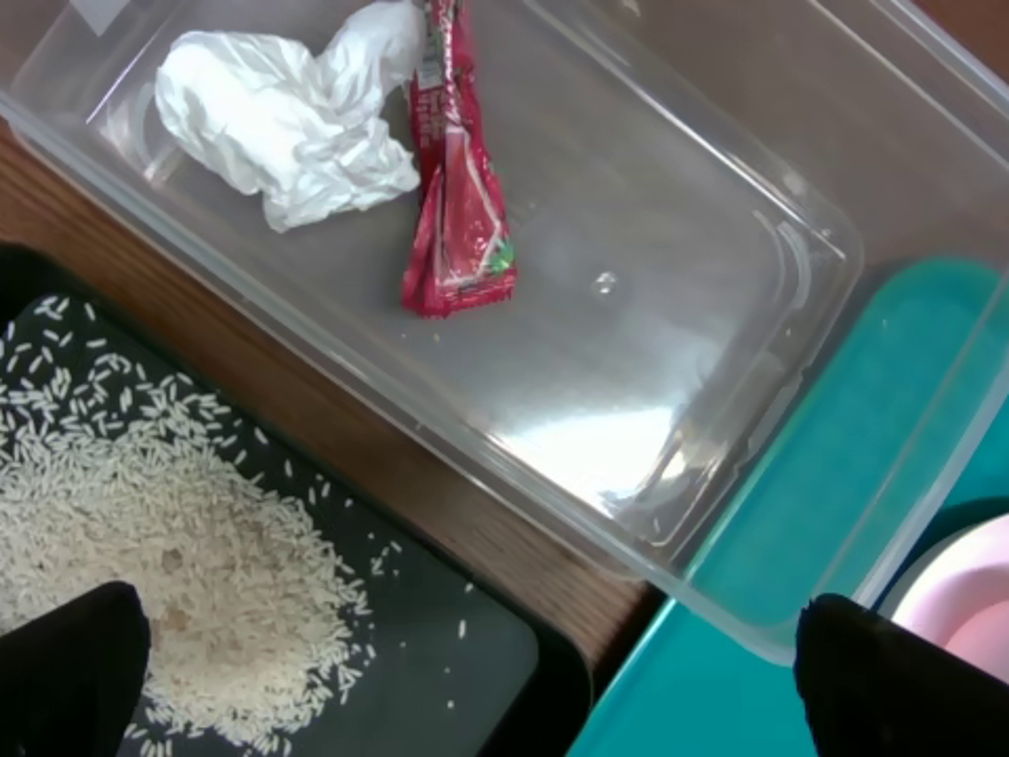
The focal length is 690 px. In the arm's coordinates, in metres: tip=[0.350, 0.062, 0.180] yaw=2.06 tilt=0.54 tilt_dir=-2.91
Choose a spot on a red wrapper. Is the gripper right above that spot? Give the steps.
Red wrapper: at (457, 200)
Spot straight below the gripper: (403, 494)
Error right in the picture: about 0.016 m
Error up in the picture: about 0.111 m
Picture right, in the arm's axes = (cos(yaw), sin(yaw)) = (cos(2.06), sin(2.06)) = (-0.470, 0.883)
Picture up, in the arm's axes = (-sin(yaw), cos(yaw)) = (-0.883, -0.470)
Move = error right * picture right + error up * picture up = 0.016 * (-0.470, 0.883) + 0.111 * (-0.883, -0.470) = (-0.106, -0.038) m
Target = tip + move = (0.350, 0.062) + (-0.106, -0.038) = (0.244, 0.024) m
Distance to move = sqrt((-0.106)^2 + (-0.038)^2) = 0.113 m
Lined up (within 0.02 m)? 0.113 >= 0.02, so no
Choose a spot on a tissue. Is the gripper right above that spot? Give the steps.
Tissue: at (274, 116)
Spot straight below the gripper: (403, 494)
Error right in the picture: about -0.047 m
Error up in the picture: about 0.127 m
Picture right, in the arm's axes = (cos(yaw), sin(yaw)) = (cos(2.06), sin(2.06)) = (-0.470, 0.883)
Picture up, in the arm's axes = (-sin(yaw), cos(yaw)) = (-0.883, -0.470)
Move = error right * picture right + error up * picture up = -0.047 * (-0.470, 0.883) + 0.127 * (-0.883, -0.470) = (-0.090, -0.101) m
Target = tip + move = (0.350, 0.062) + (-0.090, -0.101) = (0.260, -0.039) m
Distance to move = sqrt((-0.090)^2 + (-0.101)^2) = 0.135 m
Lined up (within 0.02 m)? 0.135 >= 0.02, so no
